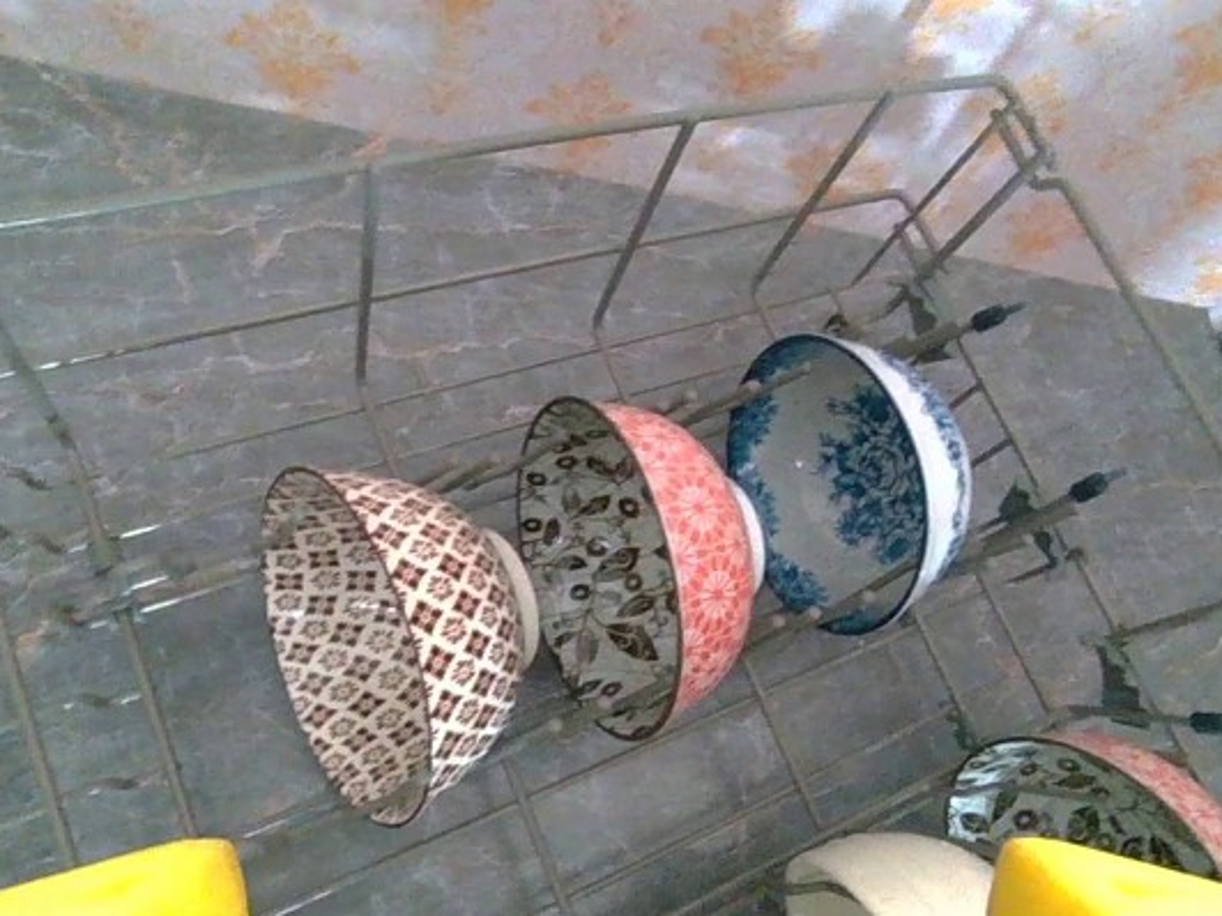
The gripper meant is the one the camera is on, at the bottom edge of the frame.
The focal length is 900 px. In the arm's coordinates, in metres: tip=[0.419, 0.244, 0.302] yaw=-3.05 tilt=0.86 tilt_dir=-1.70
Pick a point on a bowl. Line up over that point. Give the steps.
Bowl: pixel (850, 461)
Spot straight below the gripper: (444, 898)
Error right in the image ≈ 0.159 m
Error up in the image ≈ 0.175 m
Image right, in the arm's axes = (cos(yaw), sin(yaw)) = (cos(-3.05), sin(-3.05)) = (-0.996, -0.091)
Image up, in the arm's axes = (-sin(yaw), cos(yaw)) = (0.091, -0.996)
Move = error right × image right + error up × image up = 0.159 × (-0.996, -0.091) + 0.175 × (0.091, -0.996) = (-0.142, -0.189) m
Target = tip + move = (0.419, 0.244) + (-0.142, -0.189) = (0.277, 0.055) m
Length of the move = √((-0.142)² + (-0.189)²) = 0.236 m
Lined up before the move (within 0.02 m)? 0.236 ≥ 0.02, so no
